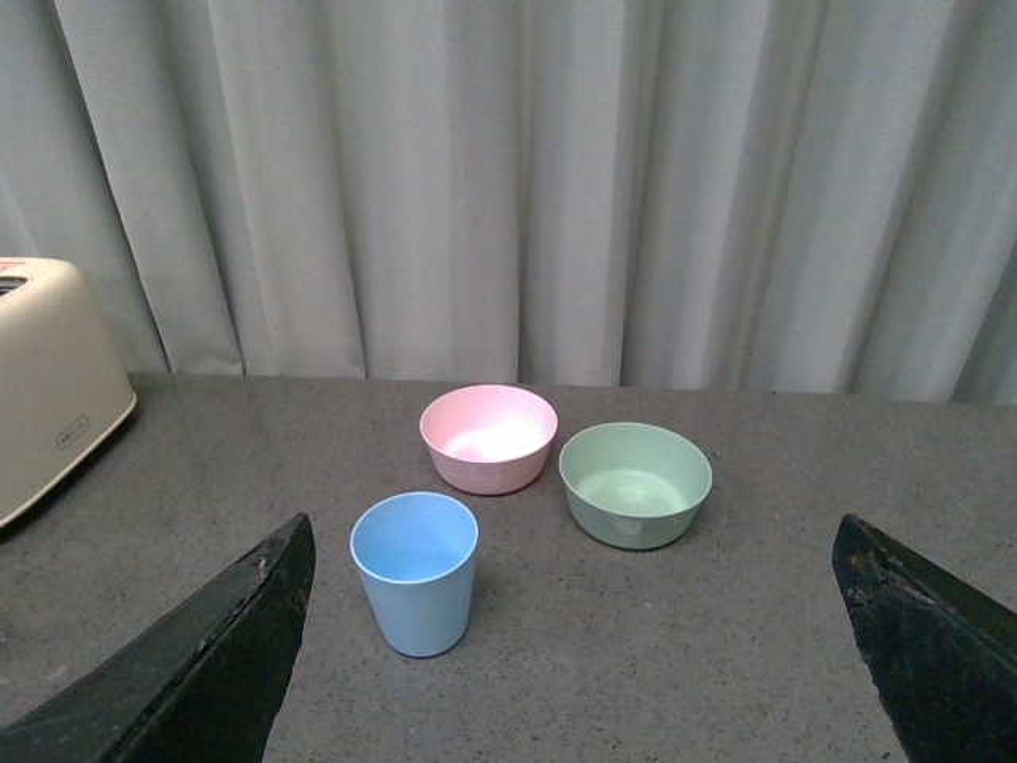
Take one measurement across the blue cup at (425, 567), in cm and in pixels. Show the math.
Real size: about 10.2 cm
Opposite edges: (397, 494), (454, 644)
Size in the image = sqrt((454 - 397)^2 + (644 - 494)^2) = 160 px
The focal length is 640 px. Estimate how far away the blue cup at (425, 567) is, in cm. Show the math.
Distance from the camera = focal length * real size / size in the image = 640 * 10.2 / 160 = 40.8 cm
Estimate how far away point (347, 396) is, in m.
0.68
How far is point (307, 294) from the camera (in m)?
0.66
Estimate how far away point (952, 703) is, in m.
0.08
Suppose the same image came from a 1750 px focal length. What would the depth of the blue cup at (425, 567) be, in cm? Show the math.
Distance from the camera = focal length * real size / size in the image = 1750 * 10.2 / 160 = 111.6 cm
